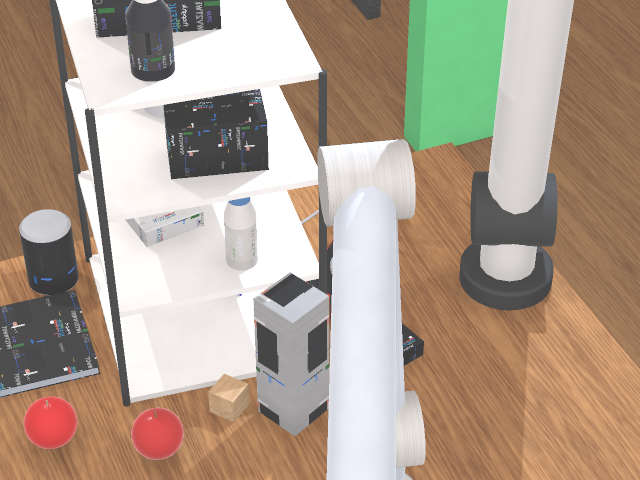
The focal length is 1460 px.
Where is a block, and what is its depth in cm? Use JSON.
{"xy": [229, 397], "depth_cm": 194.6}
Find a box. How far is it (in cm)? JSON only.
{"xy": [217, 135], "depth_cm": 180.3}
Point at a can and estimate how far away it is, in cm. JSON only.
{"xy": [49, 251], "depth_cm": 209.8}
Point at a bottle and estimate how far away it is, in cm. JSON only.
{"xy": [240, 234], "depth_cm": 190.4}
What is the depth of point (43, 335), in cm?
207.2
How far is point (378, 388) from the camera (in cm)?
147.3
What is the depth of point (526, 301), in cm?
211.9
